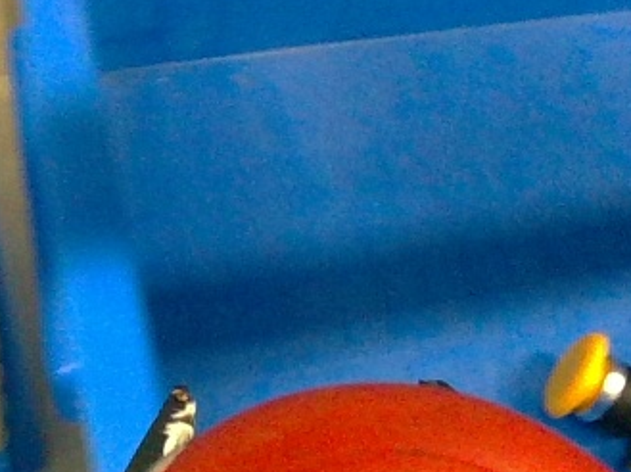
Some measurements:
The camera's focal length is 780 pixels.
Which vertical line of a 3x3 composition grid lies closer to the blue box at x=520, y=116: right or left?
right
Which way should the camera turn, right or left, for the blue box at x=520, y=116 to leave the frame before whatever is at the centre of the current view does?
left
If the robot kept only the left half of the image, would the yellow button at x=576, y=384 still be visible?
no
